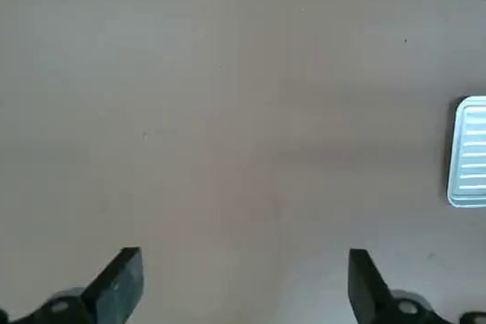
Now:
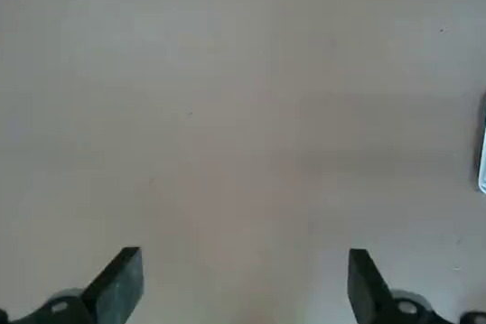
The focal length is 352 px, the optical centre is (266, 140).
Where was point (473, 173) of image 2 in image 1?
[442, 185]
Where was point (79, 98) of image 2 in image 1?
[21, 119]
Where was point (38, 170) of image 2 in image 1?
out of view
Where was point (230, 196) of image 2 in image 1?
[192, 218]
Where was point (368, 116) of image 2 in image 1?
[333, 131]
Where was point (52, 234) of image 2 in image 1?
out of view
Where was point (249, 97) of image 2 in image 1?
[207, 113]
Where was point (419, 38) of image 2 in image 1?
[383, 48]
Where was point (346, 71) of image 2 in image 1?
[309, 84]
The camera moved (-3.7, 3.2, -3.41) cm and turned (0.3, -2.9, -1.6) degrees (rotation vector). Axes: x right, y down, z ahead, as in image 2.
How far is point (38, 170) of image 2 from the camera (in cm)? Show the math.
Same point in image 1: out of view, so can't triangulate
Depth ≈ 64.9 cm
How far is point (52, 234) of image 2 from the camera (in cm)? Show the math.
Same point in image 1: out of view, so can't triangulate
Depth ≈ 67.8 cm
